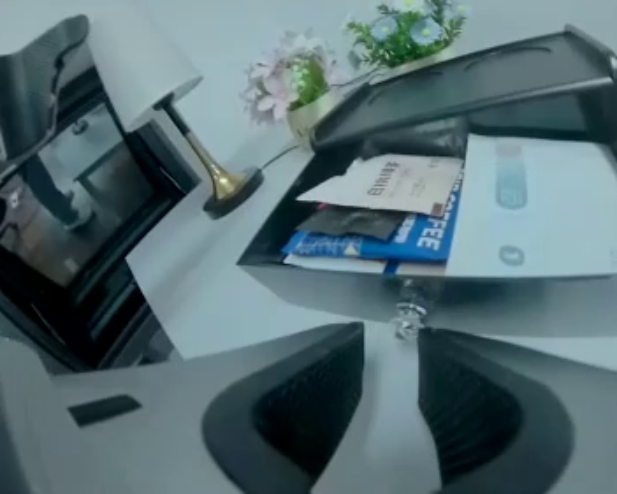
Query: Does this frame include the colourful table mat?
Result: No.
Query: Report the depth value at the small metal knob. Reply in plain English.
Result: I'd say 13.2 cm.
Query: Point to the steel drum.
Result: I don't see any steel drum in this image.
